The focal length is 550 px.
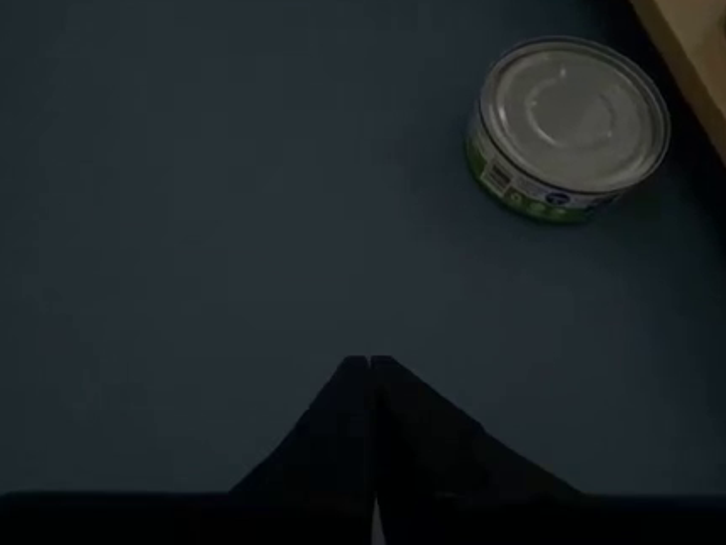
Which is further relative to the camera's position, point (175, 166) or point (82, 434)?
point (175, 166)

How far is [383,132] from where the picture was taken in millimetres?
285

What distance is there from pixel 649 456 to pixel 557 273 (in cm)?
8.5

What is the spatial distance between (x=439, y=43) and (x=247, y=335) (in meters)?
0.196

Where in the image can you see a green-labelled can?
[566, 129]

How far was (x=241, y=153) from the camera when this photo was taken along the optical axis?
272 millimetres

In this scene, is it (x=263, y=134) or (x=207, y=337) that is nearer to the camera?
(x=207, y=337)

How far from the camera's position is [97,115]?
0.273m

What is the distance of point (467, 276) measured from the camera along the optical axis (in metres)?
0.258

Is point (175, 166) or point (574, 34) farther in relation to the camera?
point (574, 34)

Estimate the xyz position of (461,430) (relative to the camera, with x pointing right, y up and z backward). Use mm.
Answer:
(13, -21, -73)

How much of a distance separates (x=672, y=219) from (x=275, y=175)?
0.641 ft

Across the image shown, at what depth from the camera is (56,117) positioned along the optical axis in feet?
0.885

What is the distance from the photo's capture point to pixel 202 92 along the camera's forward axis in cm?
28.5

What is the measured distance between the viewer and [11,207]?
248 mm

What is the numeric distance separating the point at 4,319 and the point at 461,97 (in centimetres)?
24.8

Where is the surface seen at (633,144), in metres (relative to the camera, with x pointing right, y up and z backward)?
(0.118, 0.056, -0.254)

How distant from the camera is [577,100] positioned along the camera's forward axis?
257 mm
